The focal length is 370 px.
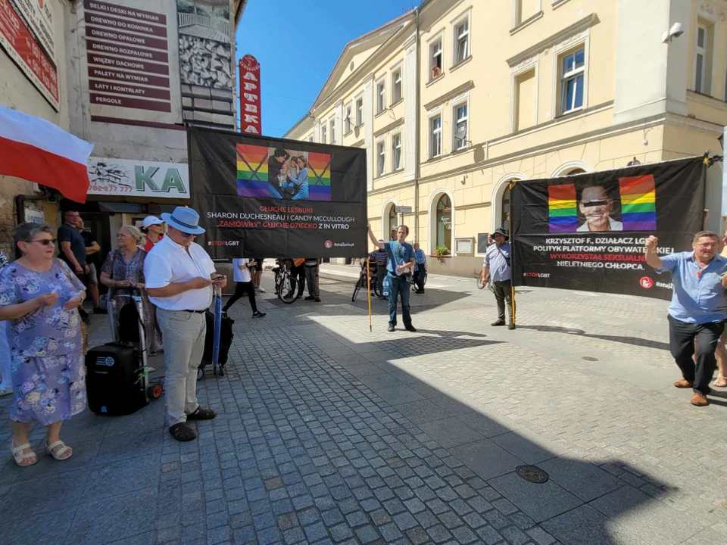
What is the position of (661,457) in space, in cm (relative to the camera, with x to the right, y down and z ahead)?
(228, 142, 287)

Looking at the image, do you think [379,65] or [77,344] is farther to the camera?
[379,65]

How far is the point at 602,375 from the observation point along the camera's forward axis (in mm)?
4617

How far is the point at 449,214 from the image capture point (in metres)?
18.8

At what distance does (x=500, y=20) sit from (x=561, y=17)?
2899 mm

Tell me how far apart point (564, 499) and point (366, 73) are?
27878mm

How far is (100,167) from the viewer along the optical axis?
10625 mm

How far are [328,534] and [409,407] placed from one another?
5.78 feet

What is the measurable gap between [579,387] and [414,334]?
2.90 metres

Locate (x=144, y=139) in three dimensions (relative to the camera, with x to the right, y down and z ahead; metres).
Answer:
(-6.86, -4.16, 11.73)

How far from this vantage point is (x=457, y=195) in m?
17.8

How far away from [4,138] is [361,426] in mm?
3846

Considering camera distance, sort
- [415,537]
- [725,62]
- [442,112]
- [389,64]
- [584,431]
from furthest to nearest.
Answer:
[389,64] → [442,112] → [725,62] → [584,431] → [415,537]

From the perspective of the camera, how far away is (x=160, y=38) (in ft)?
37.8

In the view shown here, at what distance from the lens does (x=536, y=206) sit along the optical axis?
632 cm

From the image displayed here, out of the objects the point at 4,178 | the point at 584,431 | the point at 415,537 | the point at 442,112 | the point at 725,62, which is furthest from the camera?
the point at 442,112

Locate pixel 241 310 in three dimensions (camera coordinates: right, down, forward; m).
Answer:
(-2.98, 0.94, 9.18)

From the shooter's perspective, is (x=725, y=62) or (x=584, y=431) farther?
(x=725, y=62)

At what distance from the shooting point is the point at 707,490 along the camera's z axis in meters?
2.49

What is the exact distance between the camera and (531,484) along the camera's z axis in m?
2.57

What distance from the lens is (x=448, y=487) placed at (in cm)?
255

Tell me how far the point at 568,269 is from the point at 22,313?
21.5 ft

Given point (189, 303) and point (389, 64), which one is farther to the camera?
point (389, 64)
